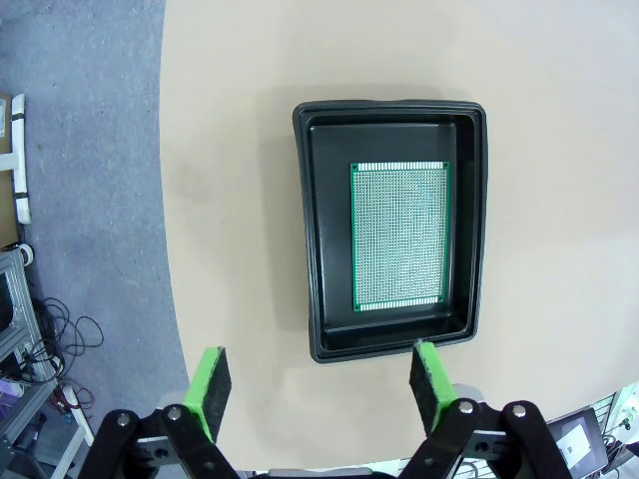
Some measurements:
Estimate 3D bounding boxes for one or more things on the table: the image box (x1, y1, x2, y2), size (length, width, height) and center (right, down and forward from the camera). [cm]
black plastic tray: [293, 100, 487, 362], [19.1, 13.8, 3.2], [5.6, -0.5, 26.5] cm

